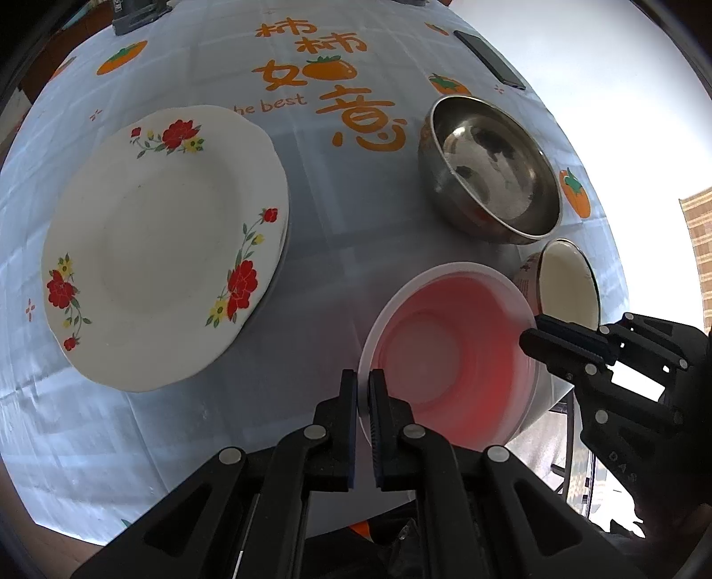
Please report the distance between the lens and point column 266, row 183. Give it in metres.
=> approximately 0.130 metres
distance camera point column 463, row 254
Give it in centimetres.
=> approximately 20.0 centimetres
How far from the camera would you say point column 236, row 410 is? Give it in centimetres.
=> approximately 14.8 centimetres
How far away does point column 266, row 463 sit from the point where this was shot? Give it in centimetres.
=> approximately 6.8 centimetres
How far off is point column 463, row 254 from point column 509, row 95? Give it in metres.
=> approximately 0.328 metres
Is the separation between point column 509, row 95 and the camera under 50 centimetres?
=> yes
